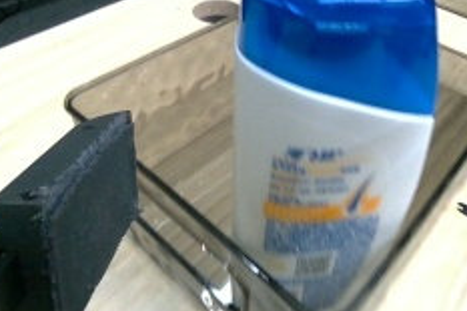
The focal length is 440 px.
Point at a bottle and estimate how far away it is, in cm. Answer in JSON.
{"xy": [335, 67], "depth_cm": 9.6}
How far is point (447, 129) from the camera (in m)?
0.32
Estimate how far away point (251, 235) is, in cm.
14.2
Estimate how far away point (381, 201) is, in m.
0.13
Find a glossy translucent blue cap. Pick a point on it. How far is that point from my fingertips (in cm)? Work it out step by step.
Where the fingertips would meet: at (303, 135), depth ≈ 11.4 cm
Glossy translucent blue cap: at (339, 31), depth ≈ 9.0 cm
Forward = object depth − fingertip depth = 9.0 − 11.4 = -2.4 cm
Right of the fingertips ≈ 0.6 cm
Down from the fingertips ≈ -2.3 cm
Distance = √(forward² + right² + down²) = √((-2.4)² + 0.6² + (-2.3)²) = 3.4 cm
